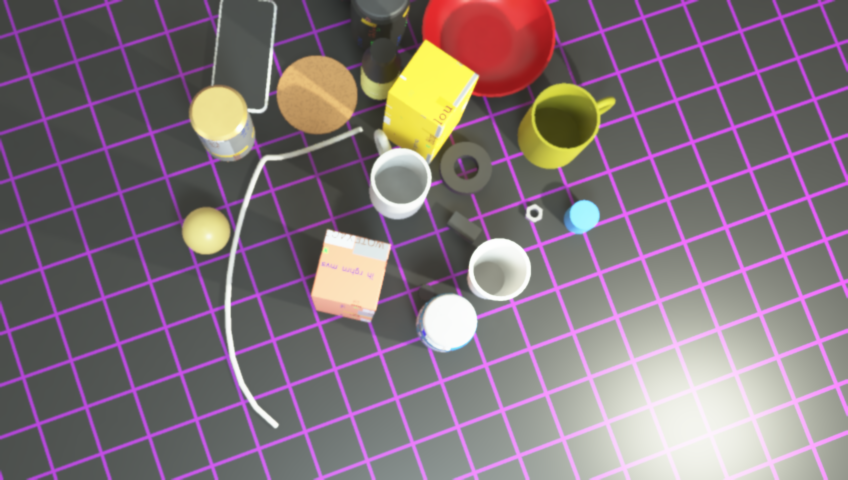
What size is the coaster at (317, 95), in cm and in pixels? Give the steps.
Physical span ≈ 10.0 cm
Edges: (277, 95), (356, 95)
Span in pixels = 356 - 277 = 79 px
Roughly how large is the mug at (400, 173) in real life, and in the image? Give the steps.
Physical span ≈ 8.6 cm
Edges: (397, 218), (403, 149)
Span in pixels = √((403 - 397)² + (218 - 149)²) = 69 px
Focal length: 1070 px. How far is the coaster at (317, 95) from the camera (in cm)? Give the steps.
Depth = focal length · physical span / span in pixels = 1070 · 10.0 / 79 = 135.4 cm
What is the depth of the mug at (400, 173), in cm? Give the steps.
Depth = focal length · physical span / span in pixels = 1070 · 8.6 / 69 = 133.4 cm
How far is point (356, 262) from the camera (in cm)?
112.1
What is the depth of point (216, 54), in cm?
135.5
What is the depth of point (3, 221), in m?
1.31
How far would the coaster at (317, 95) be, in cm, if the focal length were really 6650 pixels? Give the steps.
Depth = focal length · physical span / span in pixels = 6650 · 10.0 / 79 = 841.8 cm
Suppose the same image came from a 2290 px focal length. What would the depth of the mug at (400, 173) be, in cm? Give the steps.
Depth = focal length · physical span / span in pixels = 2290 · 8.6 / 69 = 285.4 cm
